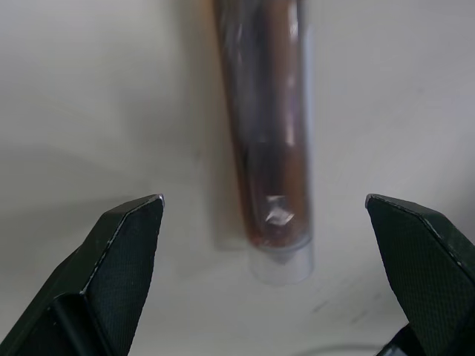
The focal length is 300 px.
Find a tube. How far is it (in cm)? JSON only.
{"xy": [261, 31], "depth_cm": 8.9}
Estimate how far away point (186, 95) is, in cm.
9.8
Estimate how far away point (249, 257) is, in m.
0.133
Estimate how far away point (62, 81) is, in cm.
8.6
